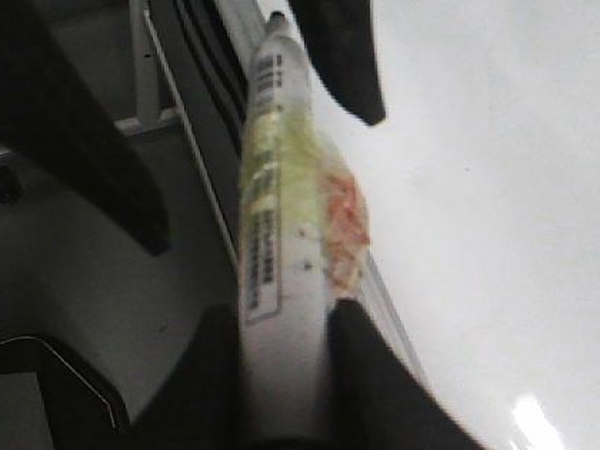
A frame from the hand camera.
Q1. From the camera, how far is the surface at (257, 315)? A rough figure will do.
A1. 103 millimetres

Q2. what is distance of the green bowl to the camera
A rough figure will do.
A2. I can't find the green bowl in this picture.

Q3. Report the depth value at the marker. A rough figure will do.
A3. 109 millimetres

